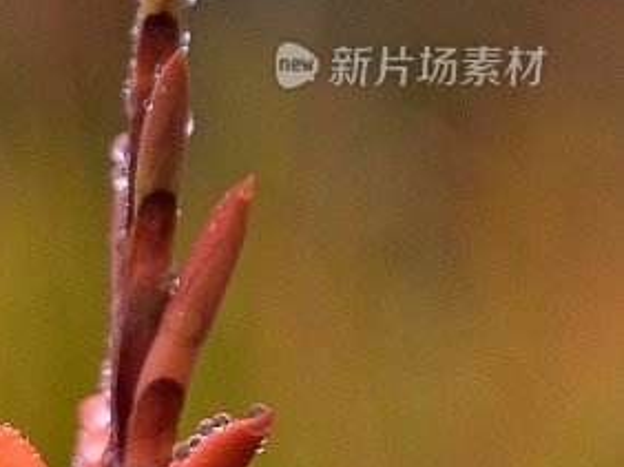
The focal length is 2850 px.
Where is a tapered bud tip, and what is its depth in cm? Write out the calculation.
Location: (164, 131)
Edge pixels: (140, 204), (180, 52)
Apparent span = sqrt((180 - 140)**2 + (204 - 52)**2) = 157 px
True span ~ 1.9 cm
Depth = focal length * true span / apparent span = 2850 * 1.9 / 157 = 34.5 cm
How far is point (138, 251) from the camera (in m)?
0.36
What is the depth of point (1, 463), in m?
0.37
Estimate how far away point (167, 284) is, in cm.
35.9
